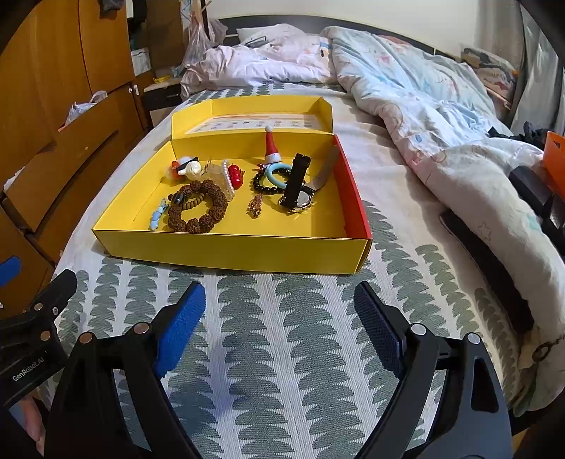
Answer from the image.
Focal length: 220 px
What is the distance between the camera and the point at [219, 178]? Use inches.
Relative to the camera, the point at [219, 178] sits at a depth of 12.1 inches.
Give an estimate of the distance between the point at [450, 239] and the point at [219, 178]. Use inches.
The Euclidean distance from the point at [450, 239] to the point at [219, 178] measures 14.7 inches.
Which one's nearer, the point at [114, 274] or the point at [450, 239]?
Comparing how far the point at [114, 274] and the point at [450, 239] are from the camera, the nearer is the point at [114, 274].
